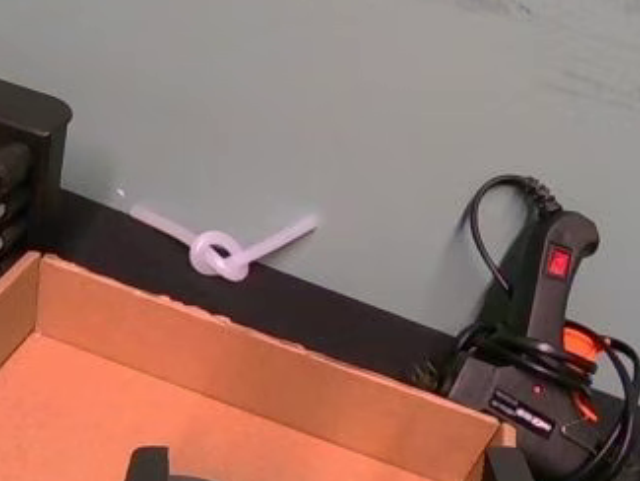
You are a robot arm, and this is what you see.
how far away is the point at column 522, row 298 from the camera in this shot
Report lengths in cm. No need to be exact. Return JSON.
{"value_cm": 33}
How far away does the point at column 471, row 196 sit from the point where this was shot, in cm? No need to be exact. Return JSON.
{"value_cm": 36}
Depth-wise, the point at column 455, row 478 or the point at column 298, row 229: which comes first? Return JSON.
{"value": "point at column 455, row 478"}
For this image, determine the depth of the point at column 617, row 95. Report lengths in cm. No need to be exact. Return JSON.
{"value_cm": 32}
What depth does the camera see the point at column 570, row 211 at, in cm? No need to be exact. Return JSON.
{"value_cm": 33}
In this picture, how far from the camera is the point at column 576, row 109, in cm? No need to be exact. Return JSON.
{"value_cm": 32}
